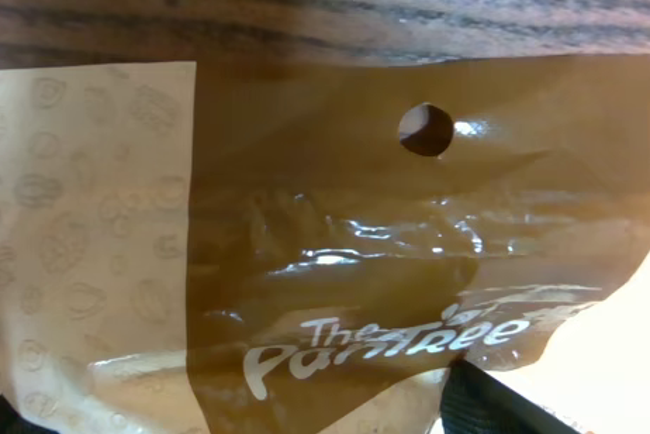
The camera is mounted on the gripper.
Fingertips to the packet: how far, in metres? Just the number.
0.033

